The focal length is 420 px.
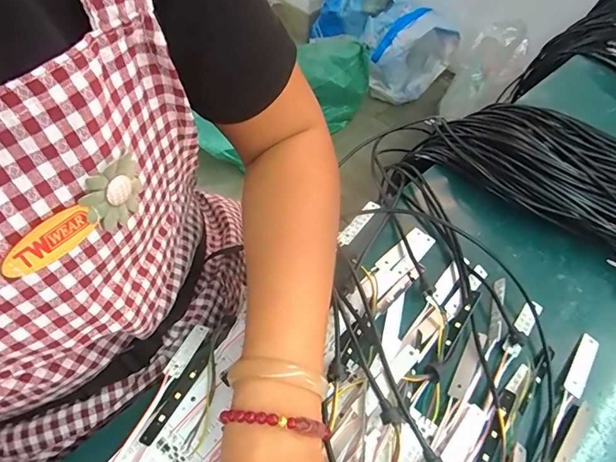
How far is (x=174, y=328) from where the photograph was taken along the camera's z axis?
0.360 metres

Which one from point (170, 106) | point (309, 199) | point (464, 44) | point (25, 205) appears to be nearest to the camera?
point (25, 205)

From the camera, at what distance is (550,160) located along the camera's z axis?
0.410 metres

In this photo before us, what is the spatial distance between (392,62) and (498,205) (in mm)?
1205

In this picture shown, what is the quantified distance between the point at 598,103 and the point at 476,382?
47.7cm

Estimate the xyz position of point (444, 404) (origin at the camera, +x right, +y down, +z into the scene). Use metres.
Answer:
(0.098, 0.124, 0.303)

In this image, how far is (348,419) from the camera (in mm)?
283

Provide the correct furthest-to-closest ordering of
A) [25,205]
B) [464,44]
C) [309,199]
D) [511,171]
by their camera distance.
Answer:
[464,44] → [511,171] → [309,199] → [25,205]

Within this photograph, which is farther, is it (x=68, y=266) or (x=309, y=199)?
(x=309, y=199)

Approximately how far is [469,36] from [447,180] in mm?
1265

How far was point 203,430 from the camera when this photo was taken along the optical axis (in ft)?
0.927

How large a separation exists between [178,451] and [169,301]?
10.0 cm

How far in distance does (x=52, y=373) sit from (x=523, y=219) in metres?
0.403

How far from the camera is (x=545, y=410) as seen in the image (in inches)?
11.76

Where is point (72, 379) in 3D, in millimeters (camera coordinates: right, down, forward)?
(-155, 98, 278)

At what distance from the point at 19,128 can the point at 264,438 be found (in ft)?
0.602

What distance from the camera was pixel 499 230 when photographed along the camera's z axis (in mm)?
406

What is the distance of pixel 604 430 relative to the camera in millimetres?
300

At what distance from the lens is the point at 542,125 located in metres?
0.445

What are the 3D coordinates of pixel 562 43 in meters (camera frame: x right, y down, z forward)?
(0.398, -0.294, 0.649)

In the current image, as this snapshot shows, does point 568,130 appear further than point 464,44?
No

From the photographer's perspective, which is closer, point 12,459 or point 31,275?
point 31,275

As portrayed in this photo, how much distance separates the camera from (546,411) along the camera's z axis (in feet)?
0.978
